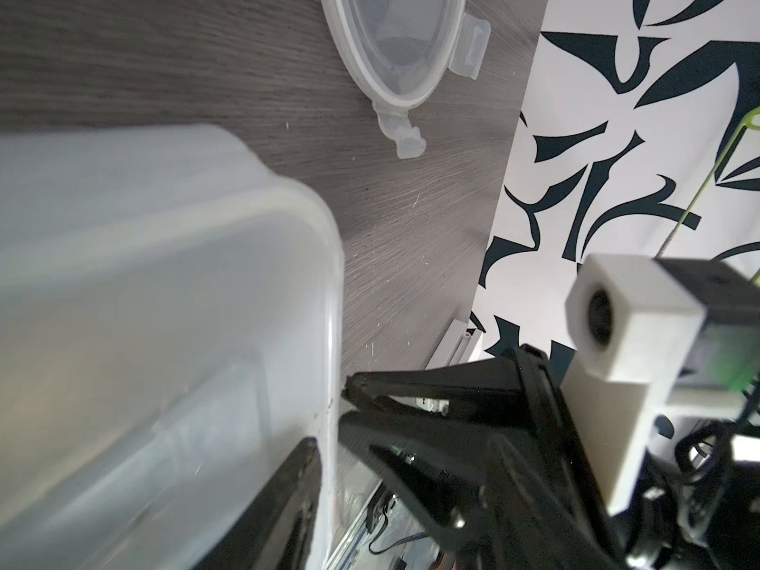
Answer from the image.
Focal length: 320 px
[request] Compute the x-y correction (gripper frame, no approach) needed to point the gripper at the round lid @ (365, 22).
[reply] For a straight-on approach to the round lid @ (365, 22), shift the end effector 0.014 m to the left and 0.121 m up.
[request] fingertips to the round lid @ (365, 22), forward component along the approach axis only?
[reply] Only counting the approach direction, the round lid @ (365, 22) is forward of the fingertip plane by 0.129 m.
